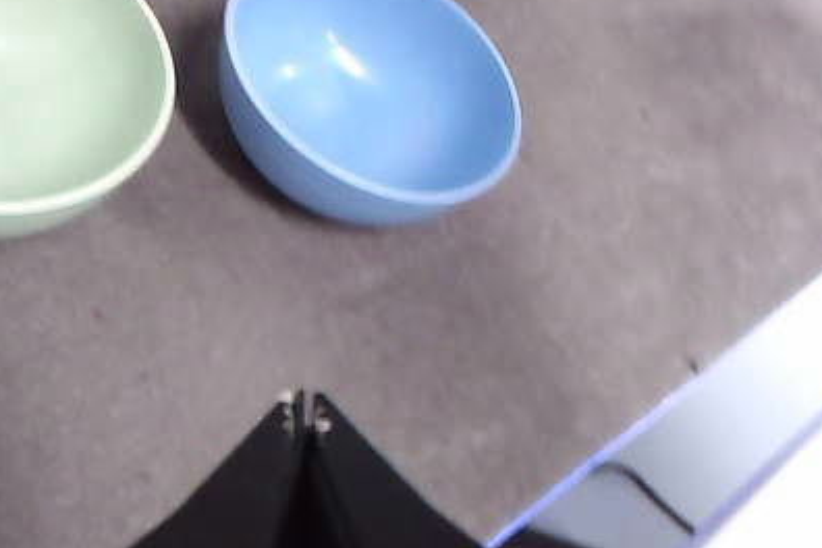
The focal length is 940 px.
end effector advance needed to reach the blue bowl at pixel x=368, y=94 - 13.0 inches
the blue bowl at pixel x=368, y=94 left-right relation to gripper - right
